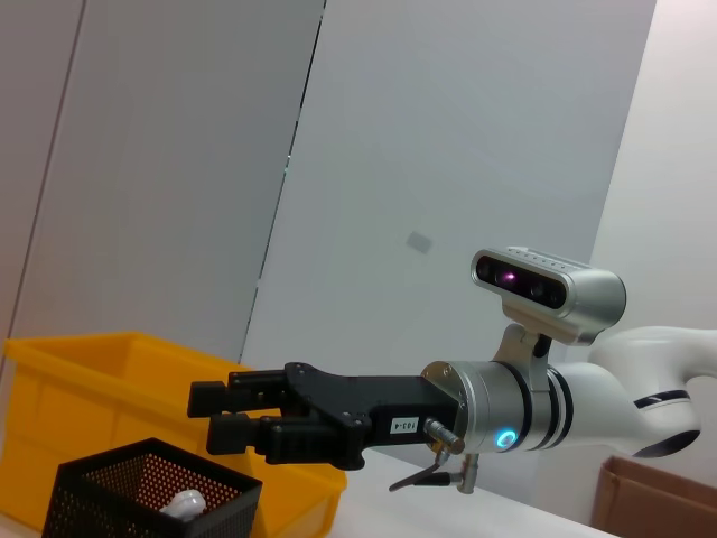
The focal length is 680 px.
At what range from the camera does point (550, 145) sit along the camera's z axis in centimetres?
83.4

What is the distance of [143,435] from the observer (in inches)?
17.00

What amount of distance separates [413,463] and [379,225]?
0.304 meters

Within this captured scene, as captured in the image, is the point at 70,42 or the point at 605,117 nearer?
the point at 70,42

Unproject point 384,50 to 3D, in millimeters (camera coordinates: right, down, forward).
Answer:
(44, -285, 883)

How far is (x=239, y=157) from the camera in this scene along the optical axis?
0.787 meters

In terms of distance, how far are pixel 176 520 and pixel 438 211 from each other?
24.76 inches

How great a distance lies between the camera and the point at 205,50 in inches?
26.54

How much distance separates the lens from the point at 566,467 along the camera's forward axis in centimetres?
260.2

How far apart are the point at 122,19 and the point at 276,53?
278 mm

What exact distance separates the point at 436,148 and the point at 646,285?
78.27 inches

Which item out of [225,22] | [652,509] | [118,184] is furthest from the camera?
[652,509]

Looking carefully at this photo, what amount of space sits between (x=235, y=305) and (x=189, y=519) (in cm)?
58.1

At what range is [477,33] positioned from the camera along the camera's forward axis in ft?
2.802

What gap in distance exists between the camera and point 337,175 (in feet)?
2.945

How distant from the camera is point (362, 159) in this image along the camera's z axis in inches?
35.03

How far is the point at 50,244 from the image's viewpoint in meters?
0.542

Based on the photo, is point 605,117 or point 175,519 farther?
point 605,117

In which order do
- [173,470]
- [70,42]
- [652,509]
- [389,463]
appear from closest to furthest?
[173,470]
[70,42]
[389,463]
[652,509]

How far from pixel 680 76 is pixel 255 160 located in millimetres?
2207

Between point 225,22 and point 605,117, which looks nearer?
point 225,22

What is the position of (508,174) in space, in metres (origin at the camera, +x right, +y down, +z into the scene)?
(0.194, -0.121, 0.845)

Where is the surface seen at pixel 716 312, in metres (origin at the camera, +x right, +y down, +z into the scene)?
(1.340, 0.147, 2.530)
